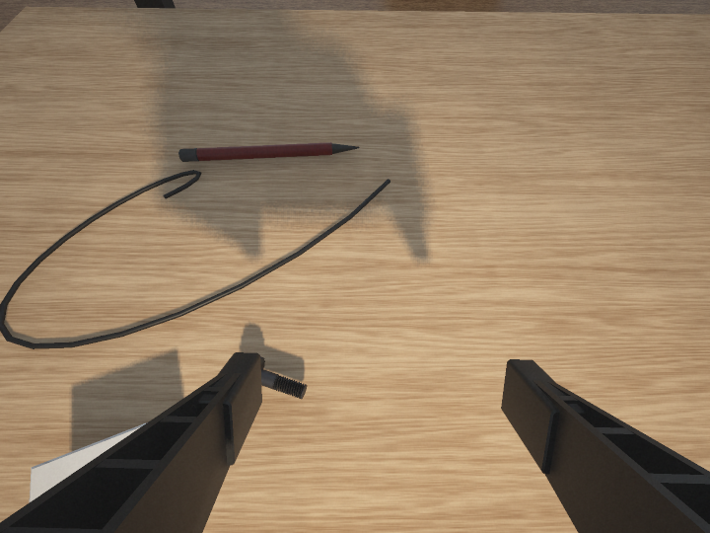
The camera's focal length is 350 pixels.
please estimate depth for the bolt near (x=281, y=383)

17.8 cm

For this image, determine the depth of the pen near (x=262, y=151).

27.2 cm

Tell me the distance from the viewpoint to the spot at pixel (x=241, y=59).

35.1 cm

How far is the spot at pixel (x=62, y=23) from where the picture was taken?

38.3 cm

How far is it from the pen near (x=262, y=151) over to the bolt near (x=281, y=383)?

18.1 cm

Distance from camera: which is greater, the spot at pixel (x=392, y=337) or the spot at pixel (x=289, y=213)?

The spot at pixel (x=289, y=213)

